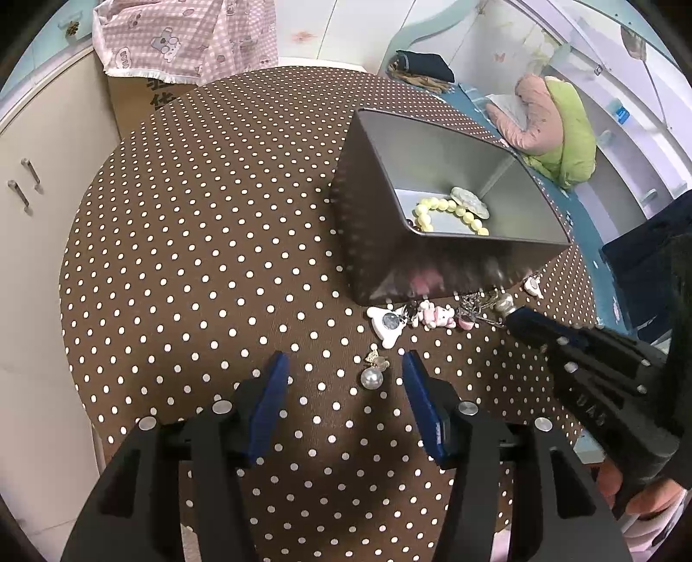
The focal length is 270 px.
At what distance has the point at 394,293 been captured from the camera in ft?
0.472

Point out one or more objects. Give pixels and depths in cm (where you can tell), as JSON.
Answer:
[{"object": "yellow bead bracelet", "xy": [450, 212]}, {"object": "pink checked cloth", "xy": [186, 34]}, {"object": "pearl earring", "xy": [371, 377], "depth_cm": 13.7}, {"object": "beige cabinet", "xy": [39, 268]}, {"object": "pale jade pendant", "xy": [469, 202], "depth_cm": 20.3}, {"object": "grey metal box", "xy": [376, 241], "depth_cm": 11.9}]

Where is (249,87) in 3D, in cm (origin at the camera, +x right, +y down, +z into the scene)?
(-11.9, -24.6, 24.1)

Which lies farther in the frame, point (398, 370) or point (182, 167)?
point (182, 167)

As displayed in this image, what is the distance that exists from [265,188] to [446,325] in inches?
6.09

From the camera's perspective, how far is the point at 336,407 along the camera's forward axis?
127 mm

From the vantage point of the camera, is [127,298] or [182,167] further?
[182,167]

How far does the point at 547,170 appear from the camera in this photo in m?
1.078

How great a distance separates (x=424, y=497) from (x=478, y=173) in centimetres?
24.2

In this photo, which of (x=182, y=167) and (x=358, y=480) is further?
(x=182, y=167)

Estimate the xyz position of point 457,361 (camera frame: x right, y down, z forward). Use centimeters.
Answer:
(7.0, 4.5, 15.6)

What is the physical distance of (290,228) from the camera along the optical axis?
6.52 inches

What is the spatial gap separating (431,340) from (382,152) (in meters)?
0.128

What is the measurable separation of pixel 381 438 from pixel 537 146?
1.549 meters

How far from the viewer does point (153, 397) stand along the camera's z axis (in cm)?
10.2

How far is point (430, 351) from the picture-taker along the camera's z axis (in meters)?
0.154

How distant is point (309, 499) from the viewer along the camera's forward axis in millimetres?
102

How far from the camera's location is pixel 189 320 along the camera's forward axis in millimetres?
125
